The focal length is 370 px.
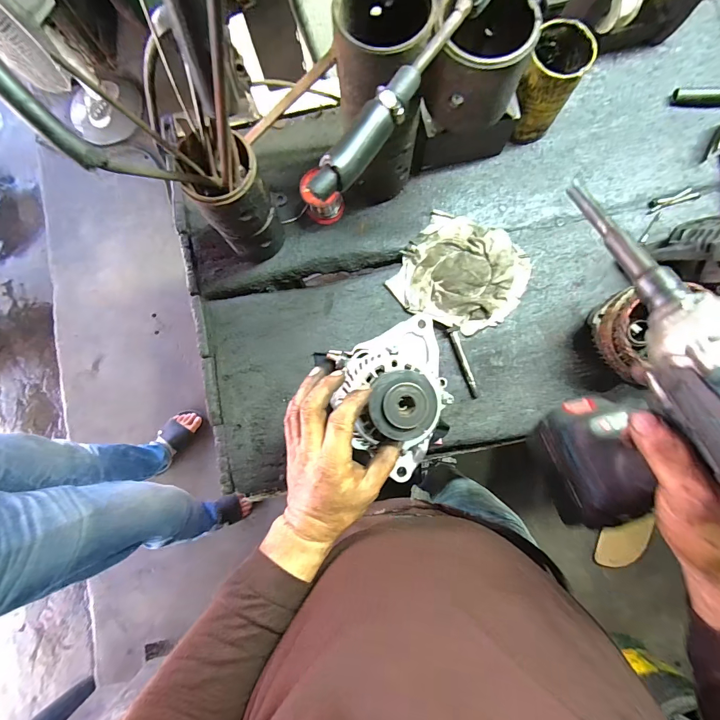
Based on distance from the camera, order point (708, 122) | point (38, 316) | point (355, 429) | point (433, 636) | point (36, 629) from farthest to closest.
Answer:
point (38, 316) → point (36, 629) → point (708, 122) → point (355, 429) → point (433, 636)

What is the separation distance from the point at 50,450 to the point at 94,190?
3.376 ft

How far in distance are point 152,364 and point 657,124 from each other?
1.411 m

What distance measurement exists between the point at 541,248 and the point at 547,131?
16.8cm

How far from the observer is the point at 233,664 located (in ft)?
0.998

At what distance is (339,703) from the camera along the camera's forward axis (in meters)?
0.213

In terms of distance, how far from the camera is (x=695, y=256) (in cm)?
42.9

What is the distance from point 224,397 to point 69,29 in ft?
5.182

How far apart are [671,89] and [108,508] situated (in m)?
1.076

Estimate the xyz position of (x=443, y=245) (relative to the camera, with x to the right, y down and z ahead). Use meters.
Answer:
(0.116, -0.158, 0.517)

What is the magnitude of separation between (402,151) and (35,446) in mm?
837

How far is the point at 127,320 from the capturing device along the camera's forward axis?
129.8 centimetres

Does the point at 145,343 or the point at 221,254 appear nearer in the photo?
the point at 221,254

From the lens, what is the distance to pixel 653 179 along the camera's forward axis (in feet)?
1.656

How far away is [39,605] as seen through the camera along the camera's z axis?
51.36 inches

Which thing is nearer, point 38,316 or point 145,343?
point 145,343

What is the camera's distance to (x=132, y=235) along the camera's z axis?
133.8 cm

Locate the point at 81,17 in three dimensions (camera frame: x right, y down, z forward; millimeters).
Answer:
(-943, -1159, 1259)

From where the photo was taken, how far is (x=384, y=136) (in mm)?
308

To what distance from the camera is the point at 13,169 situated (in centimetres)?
160.1

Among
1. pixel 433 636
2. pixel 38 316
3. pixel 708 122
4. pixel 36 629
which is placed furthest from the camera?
pixel 38 316

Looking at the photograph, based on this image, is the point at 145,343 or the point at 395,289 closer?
the point at 395,289

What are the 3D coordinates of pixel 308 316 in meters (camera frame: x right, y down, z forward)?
(-0.074, -0.062, 0.533)
